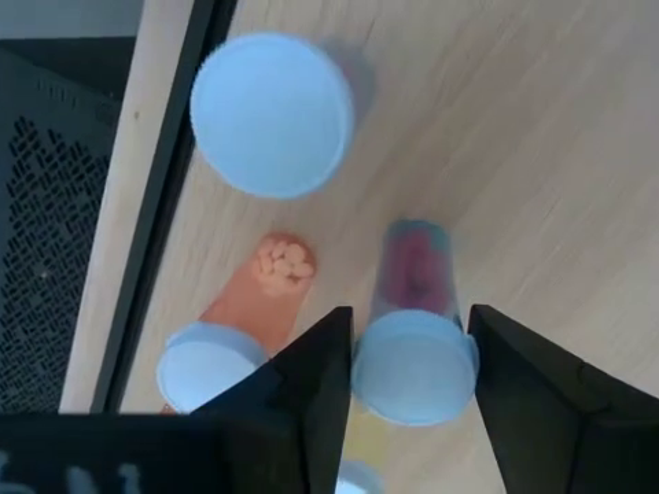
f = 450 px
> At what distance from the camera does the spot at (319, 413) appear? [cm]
6.9
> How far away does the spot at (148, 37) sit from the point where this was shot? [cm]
17.0
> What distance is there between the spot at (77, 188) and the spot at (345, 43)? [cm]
48.6
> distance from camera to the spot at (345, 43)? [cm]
12.1
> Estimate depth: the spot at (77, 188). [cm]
51.5
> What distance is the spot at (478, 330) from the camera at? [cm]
9.1
